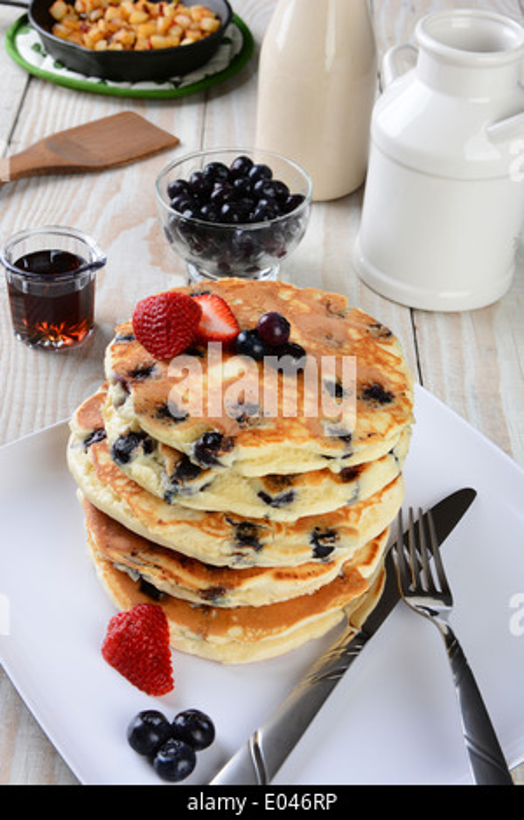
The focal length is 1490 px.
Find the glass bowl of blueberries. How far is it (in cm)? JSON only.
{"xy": [234, 211], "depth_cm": 88.5}
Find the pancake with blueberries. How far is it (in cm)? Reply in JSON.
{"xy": [217, 526], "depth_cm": 65.6}
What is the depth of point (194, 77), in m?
1.150
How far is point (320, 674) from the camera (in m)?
0.664
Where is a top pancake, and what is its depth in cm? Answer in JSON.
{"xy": [287, 402], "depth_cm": 65.7}
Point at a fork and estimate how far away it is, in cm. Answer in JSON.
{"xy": [437, 609], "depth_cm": 69.7}
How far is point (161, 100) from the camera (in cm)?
113.5
